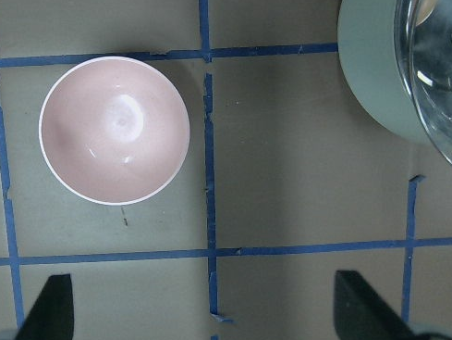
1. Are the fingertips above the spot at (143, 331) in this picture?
Yes.
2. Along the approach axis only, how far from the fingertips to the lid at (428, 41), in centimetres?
I'd say 29.0 centimetres.
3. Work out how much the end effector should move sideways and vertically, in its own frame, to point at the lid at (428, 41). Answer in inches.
Move 9.8 inches to the right and 4.6 inches up.
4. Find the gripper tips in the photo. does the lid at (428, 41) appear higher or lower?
The lid at (428, 41) is higher in the photo.
